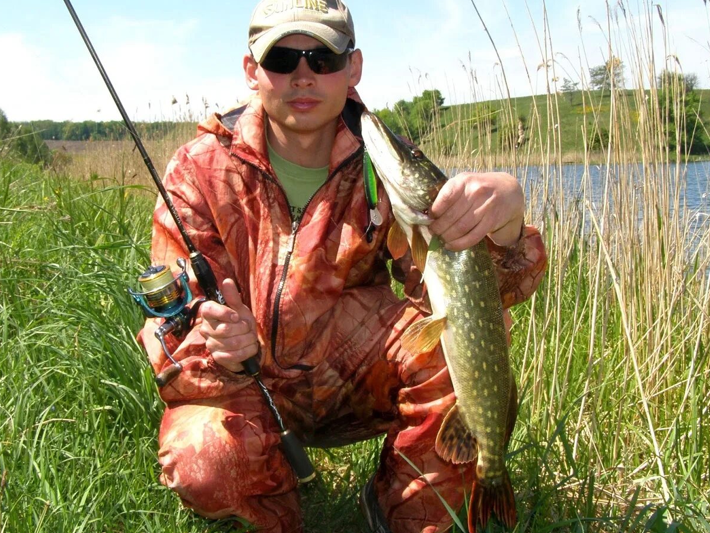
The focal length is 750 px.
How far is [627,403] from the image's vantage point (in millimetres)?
3179

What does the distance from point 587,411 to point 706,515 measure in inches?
29.6

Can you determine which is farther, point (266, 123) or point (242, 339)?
point (266, 123)

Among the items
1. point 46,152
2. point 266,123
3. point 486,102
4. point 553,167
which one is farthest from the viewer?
point 46,152

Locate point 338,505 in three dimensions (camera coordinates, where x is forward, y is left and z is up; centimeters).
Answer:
(274, 6, -88)

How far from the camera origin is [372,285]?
2.76 m

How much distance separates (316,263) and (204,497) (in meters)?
0.83

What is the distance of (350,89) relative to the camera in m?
2.74

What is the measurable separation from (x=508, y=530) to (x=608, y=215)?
1.76 meters

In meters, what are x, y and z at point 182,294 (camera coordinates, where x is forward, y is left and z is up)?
(2.27, 0.53, -0.09)

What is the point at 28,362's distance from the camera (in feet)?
9.49

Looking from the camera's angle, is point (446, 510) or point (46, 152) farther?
point (46, 152)

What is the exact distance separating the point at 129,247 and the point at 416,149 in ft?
6.99

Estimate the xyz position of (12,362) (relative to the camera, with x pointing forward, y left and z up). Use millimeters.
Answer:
(2795, 1300, -365)

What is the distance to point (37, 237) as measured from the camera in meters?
4.16

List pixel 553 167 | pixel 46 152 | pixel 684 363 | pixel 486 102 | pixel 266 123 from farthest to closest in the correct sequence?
pixel 46 152
pixel 486 102
pixel 553 167
pixel 684 363
pixel 266 123

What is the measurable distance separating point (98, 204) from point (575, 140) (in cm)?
328

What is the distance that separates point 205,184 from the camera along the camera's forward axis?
257 centimetres

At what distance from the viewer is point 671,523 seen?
7.43 ft

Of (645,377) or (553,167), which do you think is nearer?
(645,377)

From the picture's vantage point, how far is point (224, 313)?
2.16 meters

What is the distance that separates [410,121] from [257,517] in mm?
5380

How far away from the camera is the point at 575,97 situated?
11.1 ft
